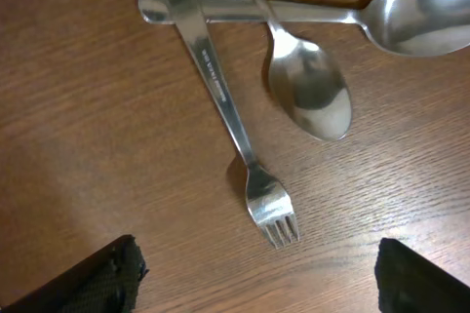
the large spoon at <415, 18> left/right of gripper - right
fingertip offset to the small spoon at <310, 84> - right 1.2in, up 1.0in, forward 4.0in
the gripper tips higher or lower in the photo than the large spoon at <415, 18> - lower
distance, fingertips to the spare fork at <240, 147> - 4.2in
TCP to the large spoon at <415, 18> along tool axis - 4.9in
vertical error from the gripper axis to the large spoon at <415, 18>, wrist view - up 2.3in
